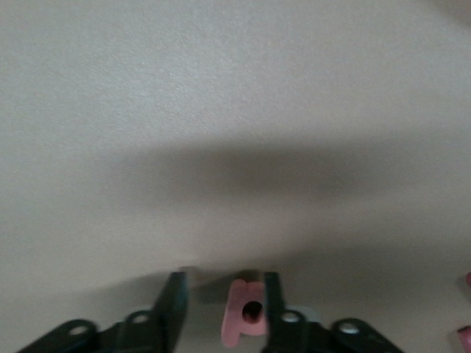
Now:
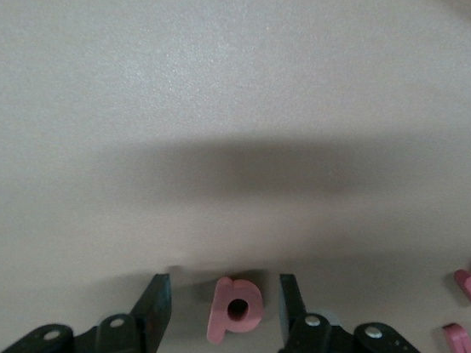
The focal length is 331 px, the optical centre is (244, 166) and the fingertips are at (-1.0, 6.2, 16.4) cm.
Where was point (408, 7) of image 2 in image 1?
[406, 15]
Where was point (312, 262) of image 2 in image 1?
[318, 262]
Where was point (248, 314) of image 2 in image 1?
[263, 316]
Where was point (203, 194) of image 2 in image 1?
[209, 195]
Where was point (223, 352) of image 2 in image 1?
out of view
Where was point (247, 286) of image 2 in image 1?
[261, 288]
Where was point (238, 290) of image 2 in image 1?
[252, 292]
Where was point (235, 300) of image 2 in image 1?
[250, 302]
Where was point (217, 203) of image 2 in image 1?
[225, 206]
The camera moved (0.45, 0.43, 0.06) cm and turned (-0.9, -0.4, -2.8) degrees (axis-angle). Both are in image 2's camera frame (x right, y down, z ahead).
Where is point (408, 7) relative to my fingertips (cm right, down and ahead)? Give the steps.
Same point in image 1: (406, 15)
Lens distortion: small
With the camera's turn undone = (406, 15) rotated by (0.9, 0.4, 2.8) degrees = (417, 16)
Parallax in x = 417 - 408 = 9 px, too small to triangulate
Depth ≈ 14.6 cm
Right of the camera = (x - centre x) · depth / focal length = (408 - 244) · 14.6 / 331 = 7.2 cm
Down from the camera = (y - centre y) · depth / focal length = (7 - 166) · 14.6 / 331 = -7.0 cm
From the fingertips = (right, down, depth) - fingertips = (7.2, -7.0, 14.6) - (-1.0, 6.2, 16.4) = (8.2, -13.2, -1.8) cm
Between the fingers? no
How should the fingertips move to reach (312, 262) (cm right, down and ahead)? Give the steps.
Same point in image 1: (318, 262)
Lens distortion: small
With the camera's turn undone = (318, 262) rotated by (0.9, 0.4, 2.8) degrees = (315, 260)
Parallax in x = 315 - 312 = 3 px, too small to triangulate
Depth ≈ 16.5 cm
Right of the camera = (x - centre x) · depth / focal length = (312 - 244) · 16.5 / 331 = 3.4 cm
Down from the camera = (y - centre y) · depth / focal length = (262 - 166) · 16.5 / 331 = 4.8 cm
From the fingertips = (right, down, depth) - fingertips = (3.4, 4.8, 16.5) - (-1.0, 6.2, 16.4) = (4.4, -1.4, 0.1) cm
Between the fingers? maybe
